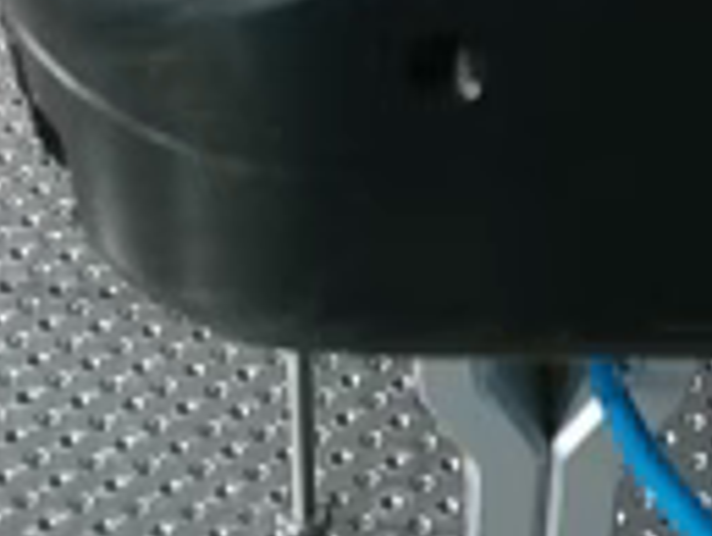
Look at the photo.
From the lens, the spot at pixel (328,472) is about 0.607 metres away.
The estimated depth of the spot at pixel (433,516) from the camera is 0.591 metres.
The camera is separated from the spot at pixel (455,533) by 0.585 metres.
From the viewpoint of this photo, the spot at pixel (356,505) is 0.596 metres away.
